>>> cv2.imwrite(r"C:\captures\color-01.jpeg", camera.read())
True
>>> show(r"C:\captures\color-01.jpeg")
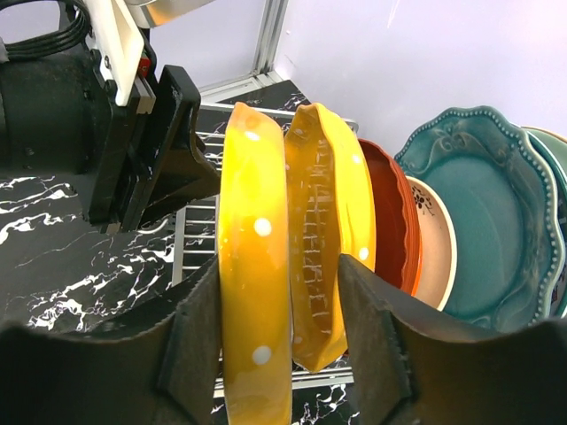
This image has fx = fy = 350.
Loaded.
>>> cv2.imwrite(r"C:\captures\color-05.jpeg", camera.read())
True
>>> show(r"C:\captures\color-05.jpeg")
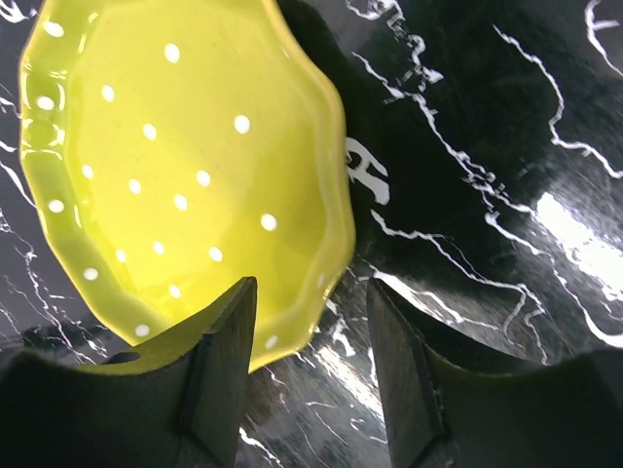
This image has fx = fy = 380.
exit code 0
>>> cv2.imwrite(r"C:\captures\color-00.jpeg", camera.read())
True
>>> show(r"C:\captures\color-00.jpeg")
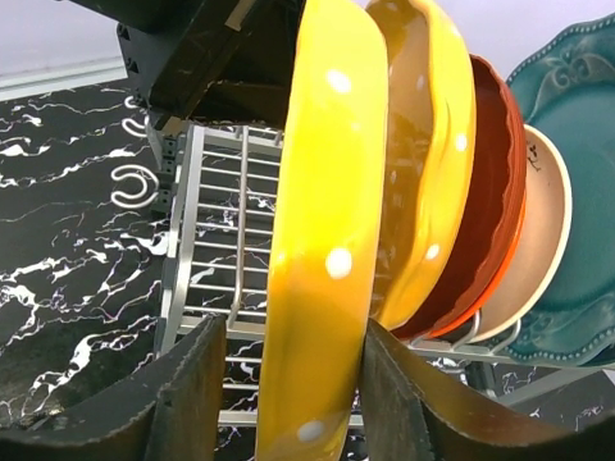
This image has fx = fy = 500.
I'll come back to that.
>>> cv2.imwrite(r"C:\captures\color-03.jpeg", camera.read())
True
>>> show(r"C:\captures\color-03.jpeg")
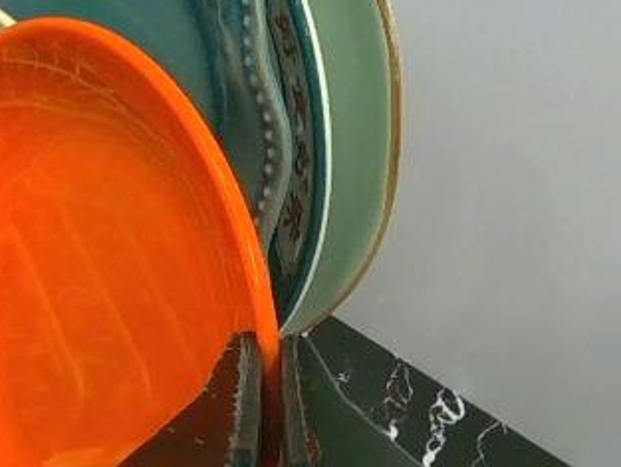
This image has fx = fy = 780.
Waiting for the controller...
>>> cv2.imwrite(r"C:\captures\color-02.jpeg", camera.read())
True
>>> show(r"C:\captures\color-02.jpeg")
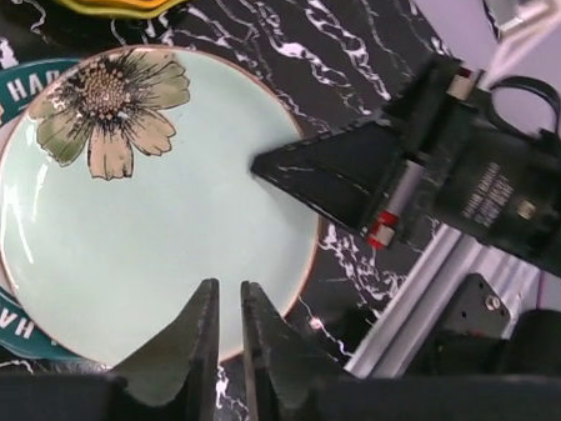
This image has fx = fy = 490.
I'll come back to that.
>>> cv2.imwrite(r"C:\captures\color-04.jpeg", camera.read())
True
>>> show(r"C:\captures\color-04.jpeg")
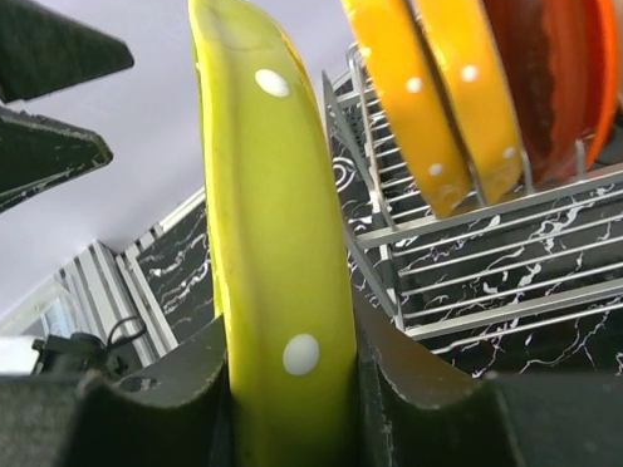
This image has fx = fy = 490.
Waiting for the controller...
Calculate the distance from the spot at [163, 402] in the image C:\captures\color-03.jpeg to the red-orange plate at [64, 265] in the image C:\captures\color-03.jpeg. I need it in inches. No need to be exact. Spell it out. Two inches.
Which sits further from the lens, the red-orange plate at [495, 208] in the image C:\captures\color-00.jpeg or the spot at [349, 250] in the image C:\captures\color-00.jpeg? The red-orange plate at [495, 208] in the image C:\captures\color-00.jpeg.
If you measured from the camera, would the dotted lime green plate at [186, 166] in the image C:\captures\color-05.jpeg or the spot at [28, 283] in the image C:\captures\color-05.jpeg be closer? The dotted lime green plate at [186, 166] in the image C:\captures\color-05.jpeg.
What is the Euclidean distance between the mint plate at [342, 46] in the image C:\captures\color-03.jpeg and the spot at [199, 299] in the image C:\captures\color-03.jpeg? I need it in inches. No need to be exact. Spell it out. Three inches.
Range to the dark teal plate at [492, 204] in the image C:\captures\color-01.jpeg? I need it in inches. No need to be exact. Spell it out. Ten inches.
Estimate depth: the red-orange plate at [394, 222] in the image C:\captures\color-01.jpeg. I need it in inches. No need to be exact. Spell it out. Nine inches.
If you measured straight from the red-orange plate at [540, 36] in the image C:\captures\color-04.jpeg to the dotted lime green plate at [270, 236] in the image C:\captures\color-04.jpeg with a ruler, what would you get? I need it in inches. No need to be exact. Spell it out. Eight inches.
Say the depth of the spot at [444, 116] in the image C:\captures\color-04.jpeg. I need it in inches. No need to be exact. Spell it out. Nine inches.
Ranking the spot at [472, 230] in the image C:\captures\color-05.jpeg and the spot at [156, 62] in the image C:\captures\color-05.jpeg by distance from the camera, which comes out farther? The spot at [156, 62] in the image C:\captures\color-05.jpeg.
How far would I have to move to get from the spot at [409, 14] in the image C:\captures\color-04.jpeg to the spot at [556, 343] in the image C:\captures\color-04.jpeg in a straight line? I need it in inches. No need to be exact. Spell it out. Thirteen inches.
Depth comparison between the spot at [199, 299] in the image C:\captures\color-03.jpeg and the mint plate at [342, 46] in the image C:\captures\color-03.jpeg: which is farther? The mint plate at [342, 46] in the image C:\captures\color-03.jpeg.
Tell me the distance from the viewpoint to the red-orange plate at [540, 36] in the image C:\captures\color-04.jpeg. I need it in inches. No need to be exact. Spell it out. Nine inches.
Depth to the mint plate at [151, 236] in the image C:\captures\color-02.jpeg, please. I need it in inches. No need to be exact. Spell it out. Twelve inches.
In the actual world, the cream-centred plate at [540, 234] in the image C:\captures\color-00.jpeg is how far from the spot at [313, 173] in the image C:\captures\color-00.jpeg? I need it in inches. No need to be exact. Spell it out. Eight inches.
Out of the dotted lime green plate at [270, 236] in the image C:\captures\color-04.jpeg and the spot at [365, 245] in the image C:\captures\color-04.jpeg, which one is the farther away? The spot at [365, 245] in the image C:\captures\color-04.jpeg.
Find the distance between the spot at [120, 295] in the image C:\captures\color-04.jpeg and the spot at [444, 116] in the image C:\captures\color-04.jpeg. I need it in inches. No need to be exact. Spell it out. Twenty-three inches.
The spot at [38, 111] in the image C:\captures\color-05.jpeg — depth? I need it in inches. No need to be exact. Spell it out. Eight inches.
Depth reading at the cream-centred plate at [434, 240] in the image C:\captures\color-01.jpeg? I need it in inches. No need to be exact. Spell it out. Eleven inches.
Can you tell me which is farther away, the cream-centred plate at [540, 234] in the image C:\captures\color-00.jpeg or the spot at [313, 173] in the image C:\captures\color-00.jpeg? The cream-centred plate at [540, 234] in the image C:\captures\color-00.jpeg.
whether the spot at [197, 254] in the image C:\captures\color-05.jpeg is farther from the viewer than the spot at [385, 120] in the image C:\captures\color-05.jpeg Yes.
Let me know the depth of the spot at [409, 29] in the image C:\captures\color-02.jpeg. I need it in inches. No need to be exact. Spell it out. Twenty-one inches.
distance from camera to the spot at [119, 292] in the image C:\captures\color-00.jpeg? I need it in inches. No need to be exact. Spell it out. Nineteen inches.
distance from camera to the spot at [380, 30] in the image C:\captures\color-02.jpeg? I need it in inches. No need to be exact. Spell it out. Twenty inches.
